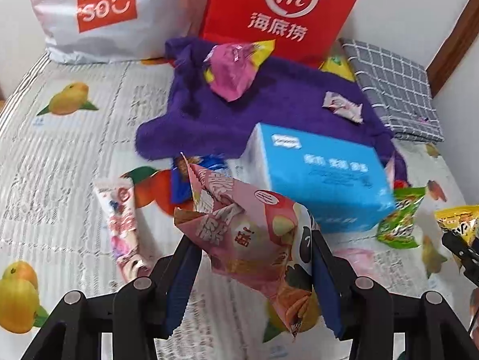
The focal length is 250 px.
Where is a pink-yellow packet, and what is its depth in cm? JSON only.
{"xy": [253, 233], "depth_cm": 9.7}
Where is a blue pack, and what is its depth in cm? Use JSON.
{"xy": [338, 178], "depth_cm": 21.9}
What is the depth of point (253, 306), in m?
0.183
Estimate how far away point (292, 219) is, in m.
0.102
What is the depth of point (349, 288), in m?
0.071
